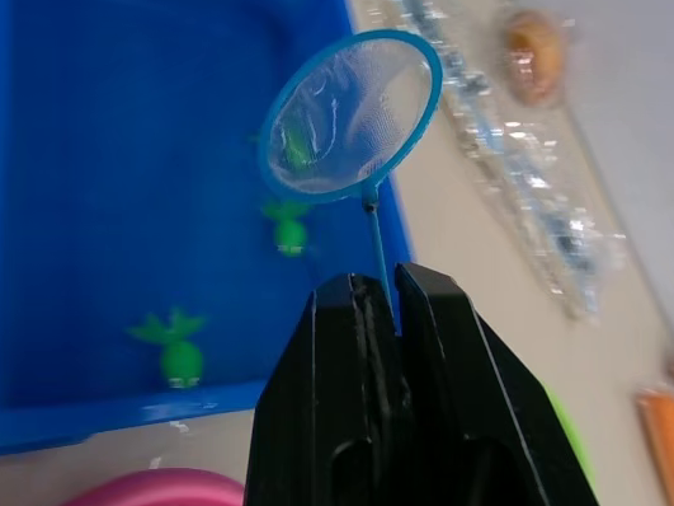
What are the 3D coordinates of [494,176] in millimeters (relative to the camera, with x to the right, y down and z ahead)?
(149, -73, 470)

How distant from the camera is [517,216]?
47.0 cm

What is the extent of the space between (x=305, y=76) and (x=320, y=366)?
16.3 centimetres

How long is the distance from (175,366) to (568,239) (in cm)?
44.3

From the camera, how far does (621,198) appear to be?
2.059ft

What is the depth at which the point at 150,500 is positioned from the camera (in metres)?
0.16

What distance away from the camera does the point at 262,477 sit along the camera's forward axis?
0.06 meters

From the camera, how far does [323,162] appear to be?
0.21 m

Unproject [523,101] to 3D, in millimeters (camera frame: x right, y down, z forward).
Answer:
(208, -169, 553)

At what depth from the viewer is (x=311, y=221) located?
0.985 ft

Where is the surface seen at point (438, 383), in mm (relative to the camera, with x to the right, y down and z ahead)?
(13, 16, 61)

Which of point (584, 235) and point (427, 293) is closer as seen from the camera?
point (427, 293)

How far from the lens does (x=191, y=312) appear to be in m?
0.24

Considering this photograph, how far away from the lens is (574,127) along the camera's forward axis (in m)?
0.62

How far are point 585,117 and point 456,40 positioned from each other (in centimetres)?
24.4

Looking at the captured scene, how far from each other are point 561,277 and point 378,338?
0.46 m

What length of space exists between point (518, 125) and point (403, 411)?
1.702ft

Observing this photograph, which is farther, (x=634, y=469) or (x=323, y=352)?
(x=634, y=469)

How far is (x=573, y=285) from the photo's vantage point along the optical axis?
484 millimetres

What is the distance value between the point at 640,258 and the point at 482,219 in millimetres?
306

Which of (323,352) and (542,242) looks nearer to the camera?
(323,352)
